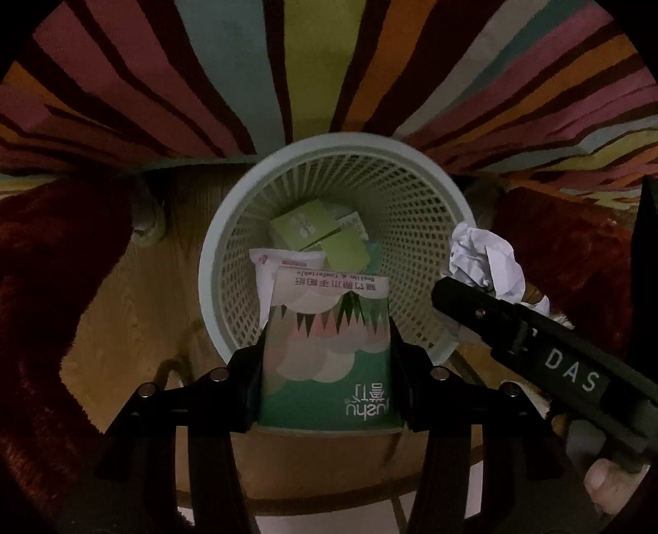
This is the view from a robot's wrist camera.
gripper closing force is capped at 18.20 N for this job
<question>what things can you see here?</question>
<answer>a basket, small boxes and packs, crumpled paper, striped fabric, dark red fuzzy fabric, a gripper and some fingers</answer>
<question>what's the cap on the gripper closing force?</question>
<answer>the closing force is capped at 18.20 N.</answer>
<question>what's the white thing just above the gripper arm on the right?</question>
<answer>crumpled paper</answer>
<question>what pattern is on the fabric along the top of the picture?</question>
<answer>multicoloured stripes</answer>
<question>For this image, determine the depth of the striped bed cover at x=247, y=73.</question>
<answer>approx. 9.1 cm</answer>
